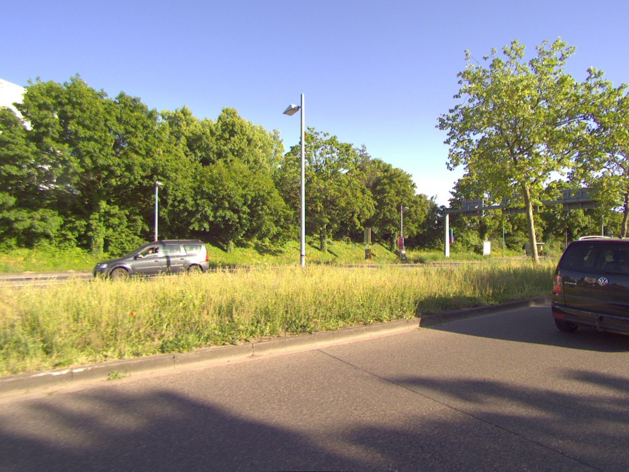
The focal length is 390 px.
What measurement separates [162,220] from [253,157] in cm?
1584

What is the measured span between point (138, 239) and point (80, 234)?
4096 mm

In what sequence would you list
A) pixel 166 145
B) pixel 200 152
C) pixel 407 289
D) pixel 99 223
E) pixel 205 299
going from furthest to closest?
pixel 200 152 > pixel 166 145 > pixel 99 223 > pixel 407 289 > pixel 205 299

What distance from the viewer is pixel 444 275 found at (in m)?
10.1

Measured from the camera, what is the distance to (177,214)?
104 feet

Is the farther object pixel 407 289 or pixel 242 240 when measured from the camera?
pixel 242 240

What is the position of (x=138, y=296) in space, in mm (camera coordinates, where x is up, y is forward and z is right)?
(-898, 5970, -2729)

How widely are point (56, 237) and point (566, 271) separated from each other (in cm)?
3293

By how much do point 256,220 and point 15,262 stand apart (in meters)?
20.4

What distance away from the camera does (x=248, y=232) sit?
39.6m

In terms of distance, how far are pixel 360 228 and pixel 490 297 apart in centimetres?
4009

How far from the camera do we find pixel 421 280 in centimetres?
849

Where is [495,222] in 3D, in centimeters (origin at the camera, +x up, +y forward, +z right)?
(245, 7083, 3297)

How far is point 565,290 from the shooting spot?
5.63 meters

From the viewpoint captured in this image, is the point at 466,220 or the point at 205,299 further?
the point at 466,220

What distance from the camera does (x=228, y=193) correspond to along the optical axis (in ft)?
102

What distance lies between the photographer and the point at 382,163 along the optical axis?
58.7m

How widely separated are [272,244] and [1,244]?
70.4 feet

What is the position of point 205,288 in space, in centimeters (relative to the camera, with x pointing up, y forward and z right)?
(-84, 637, -180)

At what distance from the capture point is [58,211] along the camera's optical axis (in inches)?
1140

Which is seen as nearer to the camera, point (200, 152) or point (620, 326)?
point (620, 326)

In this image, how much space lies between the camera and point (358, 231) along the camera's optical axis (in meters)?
48.5

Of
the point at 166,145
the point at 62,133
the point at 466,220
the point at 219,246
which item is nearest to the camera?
the point at 62,133
